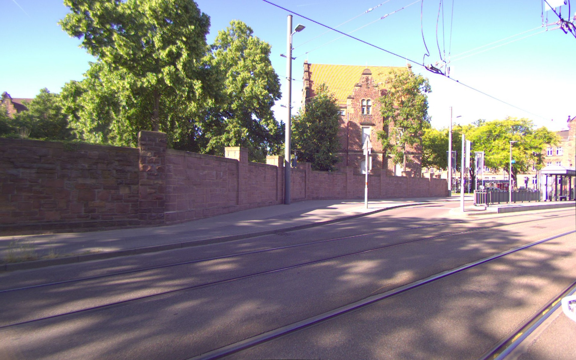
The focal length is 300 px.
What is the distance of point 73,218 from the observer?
7.95m

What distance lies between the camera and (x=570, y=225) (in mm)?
11104

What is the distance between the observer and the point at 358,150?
43438mm

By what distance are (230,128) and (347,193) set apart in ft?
49.7

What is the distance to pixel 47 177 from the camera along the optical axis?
7.64 meters

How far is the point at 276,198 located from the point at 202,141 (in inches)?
888

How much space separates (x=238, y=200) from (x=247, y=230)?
456cm

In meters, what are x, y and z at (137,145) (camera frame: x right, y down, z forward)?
(-4.55, -1.04, 8.79)

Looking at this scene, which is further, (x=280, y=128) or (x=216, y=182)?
(x=280, y=128)

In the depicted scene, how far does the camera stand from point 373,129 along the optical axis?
43.5m

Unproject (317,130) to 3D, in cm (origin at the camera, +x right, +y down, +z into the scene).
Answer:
(244, -435, 2599)

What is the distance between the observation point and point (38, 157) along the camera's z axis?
753cm

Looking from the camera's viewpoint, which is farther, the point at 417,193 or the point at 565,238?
the point at 417,193

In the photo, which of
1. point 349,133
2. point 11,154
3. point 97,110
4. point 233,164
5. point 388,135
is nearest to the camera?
point 11,154

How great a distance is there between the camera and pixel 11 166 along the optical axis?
23.8 feet

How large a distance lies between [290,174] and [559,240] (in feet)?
43.3

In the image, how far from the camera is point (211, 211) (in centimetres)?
1119

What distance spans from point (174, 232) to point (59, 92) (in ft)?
46.7

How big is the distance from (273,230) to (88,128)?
11592 mm

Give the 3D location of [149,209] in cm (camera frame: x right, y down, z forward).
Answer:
(-423, 80, 887)

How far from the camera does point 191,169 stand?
404 inches

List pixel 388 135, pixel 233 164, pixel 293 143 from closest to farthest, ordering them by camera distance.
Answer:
pixel 233 164 → pixel 293 143 → pixel 388 135

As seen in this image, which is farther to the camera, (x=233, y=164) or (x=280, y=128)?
(x=280, y=128)
